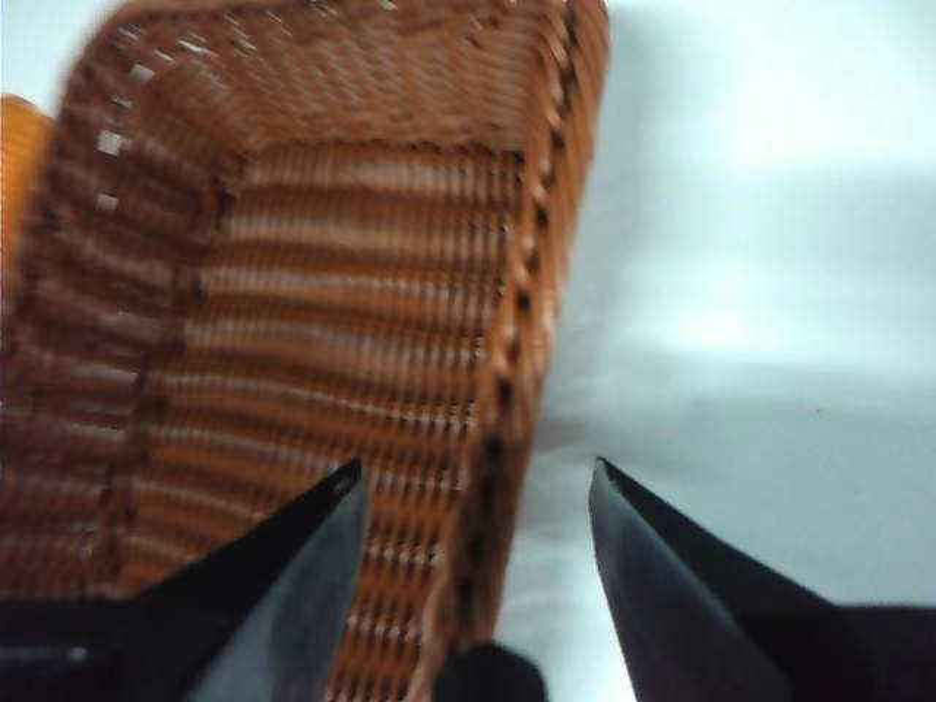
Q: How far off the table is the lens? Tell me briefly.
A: The camera is 20.8 cm above the table.
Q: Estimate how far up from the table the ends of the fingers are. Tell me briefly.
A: To bring its tips level with the table, the hand must descend 9.1 cm.
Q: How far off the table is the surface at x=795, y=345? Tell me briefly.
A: The surface at x=795, y=345 is 0.0 cm above the table.
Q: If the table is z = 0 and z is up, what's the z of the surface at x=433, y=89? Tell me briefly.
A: Measured up from the table, the surface at x=433, y=89 is at 3.7 cm.
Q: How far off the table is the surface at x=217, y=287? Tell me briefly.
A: Relative to the table, the height of the surface at x=217, y=287 is 1.9 cm.
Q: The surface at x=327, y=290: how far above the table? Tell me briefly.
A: The surface at x=327, y=290 is 1.8 cm above the table.
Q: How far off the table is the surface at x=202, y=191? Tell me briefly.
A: Measured up from the table, the surface at x=202, y=191 is at 2.0 cm.
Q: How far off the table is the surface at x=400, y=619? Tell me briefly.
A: Measured up from the table, the surface at x=400, y=619 is at 1.5 cm.
